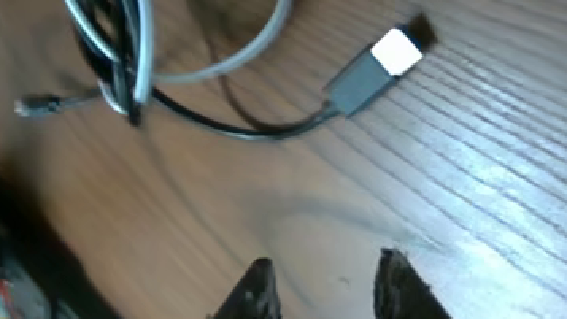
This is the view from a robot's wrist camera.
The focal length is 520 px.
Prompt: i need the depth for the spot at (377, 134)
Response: 18 centimeters, roughly.

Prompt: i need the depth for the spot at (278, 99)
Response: 21 centimeters, roughly.

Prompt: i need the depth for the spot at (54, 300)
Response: 39 centimeters, roughly.

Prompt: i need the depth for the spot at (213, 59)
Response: 23 centimeters, roughly.

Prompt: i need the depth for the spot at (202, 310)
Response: 30 centimeters, roughly.

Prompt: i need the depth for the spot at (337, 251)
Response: 21 centimeters, roughly.

